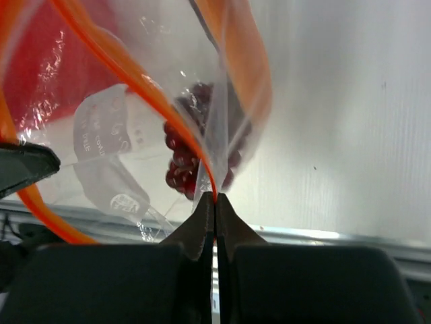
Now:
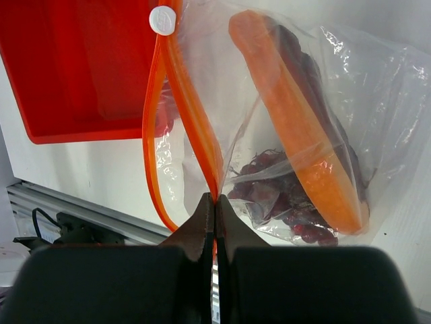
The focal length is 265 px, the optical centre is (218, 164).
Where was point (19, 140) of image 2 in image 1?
out of view
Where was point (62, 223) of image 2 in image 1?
[23, 233]
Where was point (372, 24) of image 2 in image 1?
out of view
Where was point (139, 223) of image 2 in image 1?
[100, 215]
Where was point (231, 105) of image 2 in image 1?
[168, 75]
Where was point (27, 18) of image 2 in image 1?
out of view
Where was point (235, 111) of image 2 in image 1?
[171, 80]
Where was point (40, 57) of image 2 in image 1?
out of view
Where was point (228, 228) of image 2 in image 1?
on the gripper
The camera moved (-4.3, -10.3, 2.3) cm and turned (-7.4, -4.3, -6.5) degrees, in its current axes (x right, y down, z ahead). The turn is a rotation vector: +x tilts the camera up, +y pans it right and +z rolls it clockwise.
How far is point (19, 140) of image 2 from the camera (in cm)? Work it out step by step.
Match in image 1: out of view, so can't triangulate
Depth ≈ 59.6 cm
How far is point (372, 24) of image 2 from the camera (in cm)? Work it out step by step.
Match in image 1: out of view, so can't triangulate
Depth ≈ 25.2 cm
